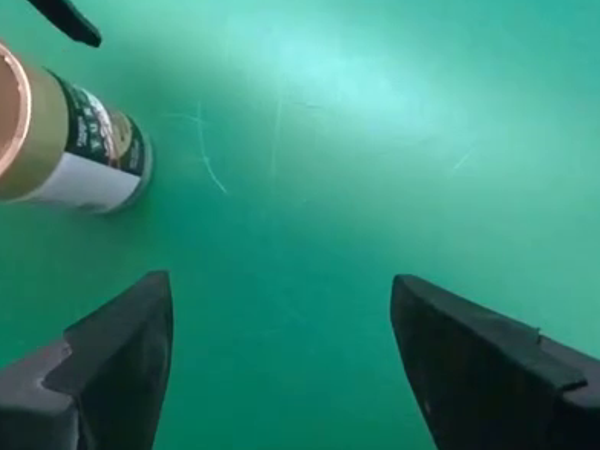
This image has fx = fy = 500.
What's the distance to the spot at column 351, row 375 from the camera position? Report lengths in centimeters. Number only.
25.1
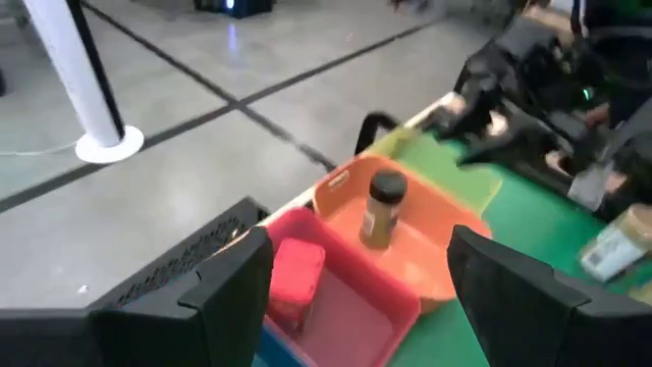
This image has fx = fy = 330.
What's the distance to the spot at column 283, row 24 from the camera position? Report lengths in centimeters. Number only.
319.5
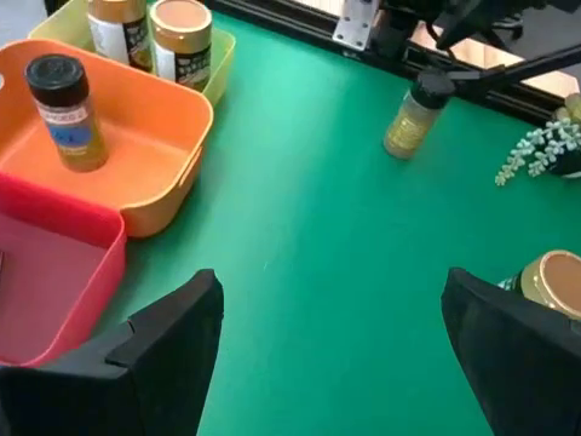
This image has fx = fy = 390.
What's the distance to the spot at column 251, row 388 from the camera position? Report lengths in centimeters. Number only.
32.3
